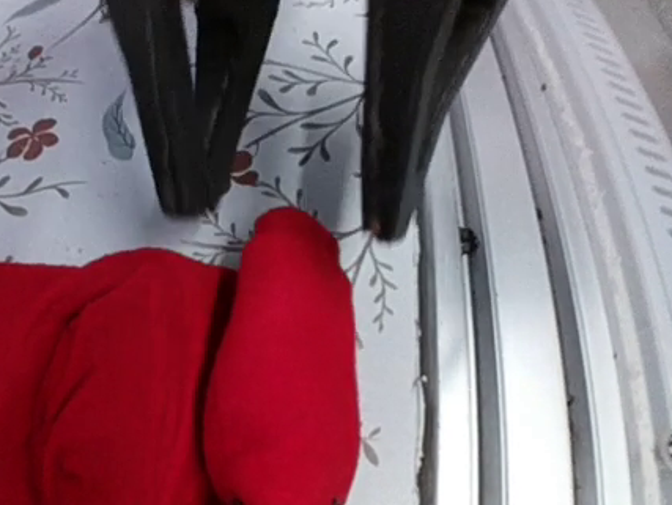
Can you tell how far the spot at (13, 150) is from the camera? Answer in a sentence.
The depth is 141 millimetres.

Can you tell how far the spot at (110, 420) is from the camera? Answer in a sentence.
The depth is 97 millimetres.

Can you tell how far the spot at (414, 472) is from the camera? Answer in a sentence.
The depth is 116 millimetres.

Can you tell how far the spot at (498, 173) is from the camera? Answer in a sentence.
The depth is 177 millimetres.

Can you tell how far the spot at (617, 450) is from the camera? Answer in a sentence.
The depth is 127 millimetres.

Can you tell how far the spot at (669, 176) is from the camera? Answer in a sentence.
The depth is 200 millimetres.

depth from camera for the spot at (117, 501)
Tell me briefly.
88 millimetres or so.

